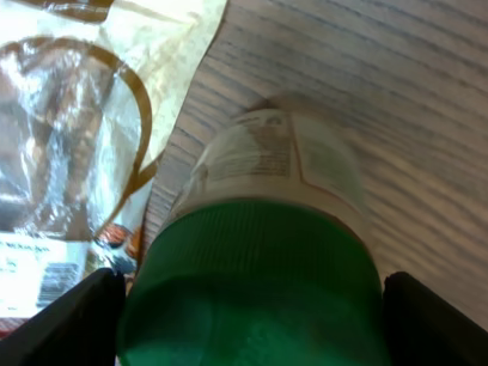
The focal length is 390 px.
Should the hand be moved left or right to match up with the beige PanTree pouch?
1) right
2) left
2

depth of the barcode label located at (60, 274)
1) 9cm
2) 4cm
3) 19cm
3

For the beige PanTree pouch, give the up-or-down offset from the gripper's boresight in the wrist image.
1) 5cm up
2) 5cm down
1

